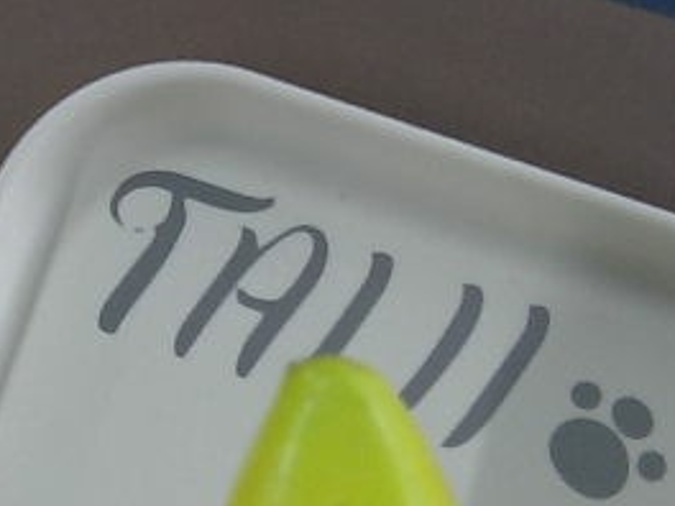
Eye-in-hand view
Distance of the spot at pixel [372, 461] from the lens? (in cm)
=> It's roughly 14.0 cm from the lens.
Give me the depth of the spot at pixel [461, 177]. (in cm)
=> The depth is 20.7 cm.
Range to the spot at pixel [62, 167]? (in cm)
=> Depth: 20.0 cm.
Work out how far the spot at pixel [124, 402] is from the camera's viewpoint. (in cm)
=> It's about 19.9 cm away.
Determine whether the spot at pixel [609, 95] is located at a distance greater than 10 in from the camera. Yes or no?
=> no
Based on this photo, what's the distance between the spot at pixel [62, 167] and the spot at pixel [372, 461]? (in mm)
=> Somewhere around 87 mm.
